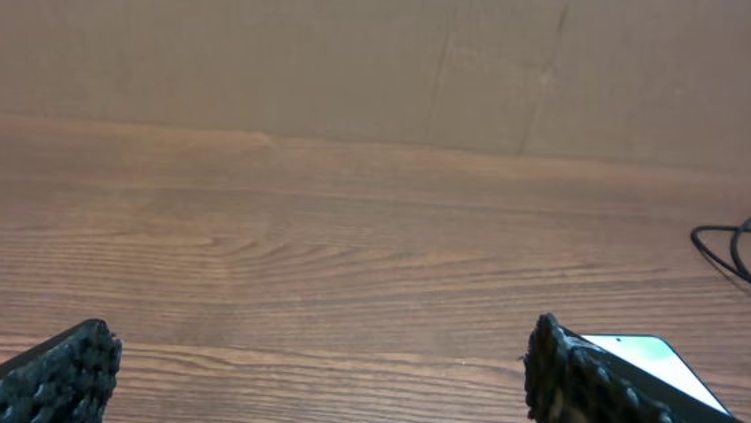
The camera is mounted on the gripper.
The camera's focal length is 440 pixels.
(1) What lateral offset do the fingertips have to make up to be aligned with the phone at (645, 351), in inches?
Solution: right by 9.2 in
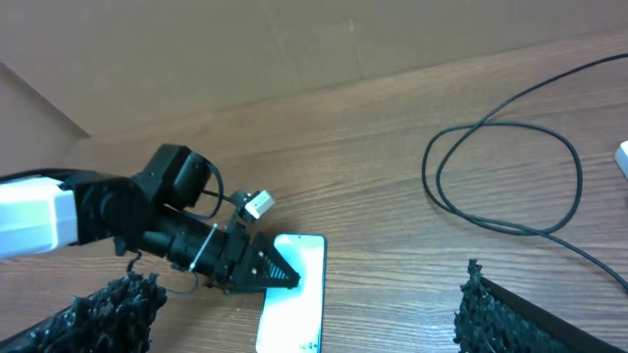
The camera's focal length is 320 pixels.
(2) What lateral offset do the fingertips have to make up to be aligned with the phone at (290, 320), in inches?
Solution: left by 1.1 in
